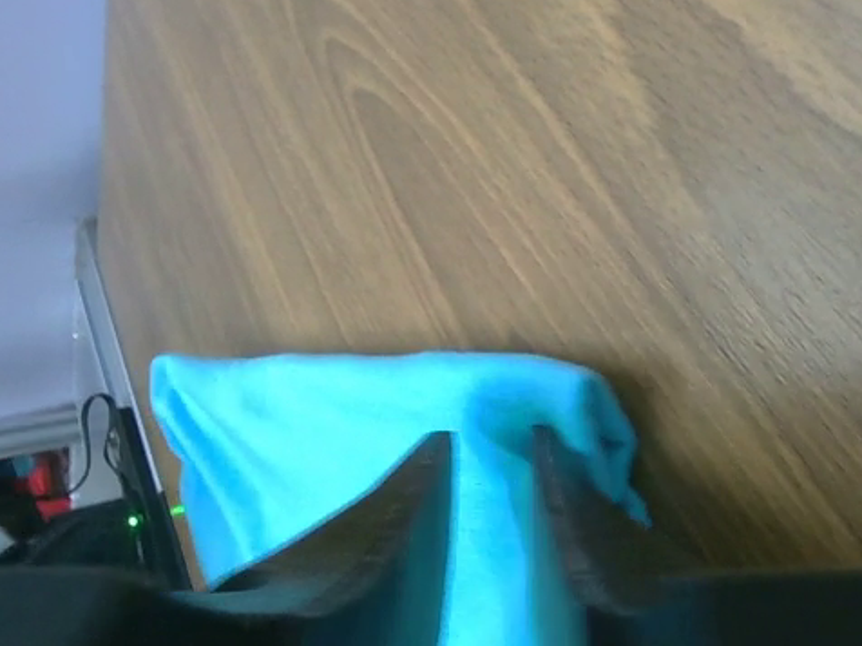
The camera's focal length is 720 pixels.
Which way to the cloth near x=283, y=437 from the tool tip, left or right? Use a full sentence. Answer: To grasp the cloth near x=283, y=437, the jaws have to slide left.
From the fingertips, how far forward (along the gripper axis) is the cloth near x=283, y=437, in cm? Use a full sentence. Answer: Along where the gripper points, the separation between its tips and the cloth near x=283, y=437 is 4.1 cm.
